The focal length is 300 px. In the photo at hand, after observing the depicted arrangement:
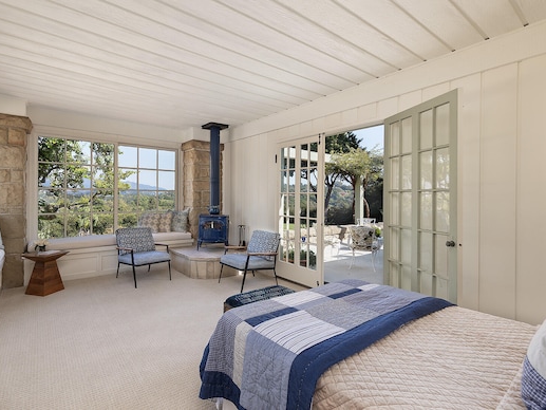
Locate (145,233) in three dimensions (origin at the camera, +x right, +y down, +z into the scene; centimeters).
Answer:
(-213, 46, 484)

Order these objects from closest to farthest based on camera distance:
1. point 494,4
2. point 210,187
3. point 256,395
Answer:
point 256,395, point 494,4, point 210,187

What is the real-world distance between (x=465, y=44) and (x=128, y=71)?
333cm

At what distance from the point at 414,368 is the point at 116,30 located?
9.92 feet

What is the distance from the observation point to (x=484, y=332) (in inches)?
62.8

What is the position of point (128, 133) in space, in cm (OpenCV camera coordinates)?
(-267, -131, 535)

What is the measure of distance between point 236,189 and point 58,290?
329 centimetres

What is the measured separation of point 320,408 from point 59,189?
5359 millimetres

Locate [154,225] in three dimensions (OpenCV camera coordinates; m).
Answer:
(-2.25, 0.39, 5.53)

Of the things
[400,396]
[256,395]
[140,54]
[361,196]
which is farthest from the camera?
[361,196]

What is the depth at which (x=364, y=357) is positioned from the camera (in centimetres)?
130

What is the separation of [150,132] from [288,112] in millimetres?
2765

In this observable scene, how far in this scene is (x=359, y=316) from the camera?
1.70m

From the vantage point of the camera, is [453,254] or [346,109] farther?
[346,109]

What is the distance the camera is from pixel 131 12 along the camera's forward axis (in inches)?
84.7

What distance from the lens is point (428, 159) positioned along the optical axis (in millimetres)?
2811

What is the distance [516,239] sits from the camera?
8.31ft

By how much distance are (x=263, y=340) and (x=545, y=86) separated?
111 inches

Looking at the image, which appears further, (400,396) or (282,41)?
(282,41)

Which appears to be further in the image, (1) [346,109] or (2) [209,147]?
(2) [209,147]

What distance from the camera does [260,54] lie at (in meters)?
2.84

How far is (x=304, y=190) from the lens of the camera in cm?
446

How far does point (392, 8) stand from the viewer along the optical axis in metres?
2.20
